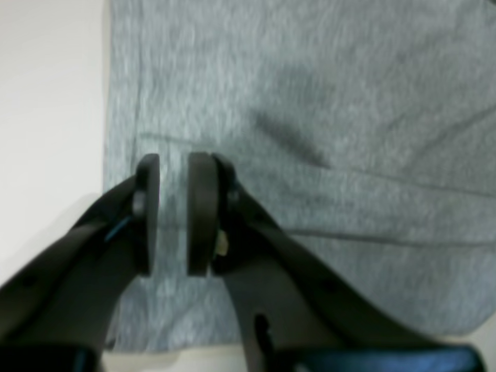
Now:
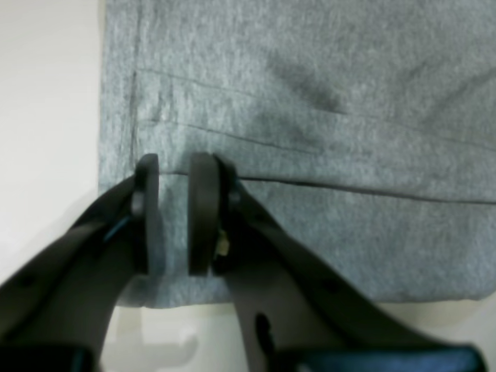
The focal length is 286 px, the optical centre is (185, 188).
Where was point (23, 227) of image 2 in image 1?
hidden
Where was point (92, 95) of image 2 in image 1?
[96, 156]
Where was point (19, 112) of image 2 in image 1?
[29, 174]
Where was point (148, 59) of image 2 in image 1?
[147, 123]
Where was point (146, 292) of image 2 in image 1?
[144, 342]
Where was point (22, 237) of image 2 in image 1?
hidden
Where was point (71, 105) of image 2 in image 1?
[76, 166]
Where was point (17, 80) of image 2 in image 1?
[28, 144]
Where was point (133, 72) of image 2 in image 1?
[134, 135]
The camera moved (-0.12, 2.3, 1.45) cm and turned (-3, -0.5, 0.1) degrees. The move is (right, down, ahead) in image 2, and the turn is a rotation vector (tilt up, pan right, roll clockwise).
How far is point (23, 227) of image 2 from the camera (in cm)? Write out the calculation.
Same point in image 1: hidden, so can't triangulate
Depth ≈ 14.4 cm
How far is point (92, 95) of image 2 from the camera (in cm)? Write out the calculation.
Same point in image 1: (96, 156)
Lens distortion: small
Corrected for the turn = (96, 156) rotated by (3, 0.5, -0.1) degrees = (98, 141)
Parallax in y = 141 - 95 = 46 px
Pixels from centre = 141 - 188 = -47 px
Depth = (focal length * move down - pixels from centre * move ahead) / parallax = (286 * 2.3 - (-47) * 1.45) / 46 = (657.8 - (-68.15)) / 46 = 725.95 / 46 = 15.8 cm
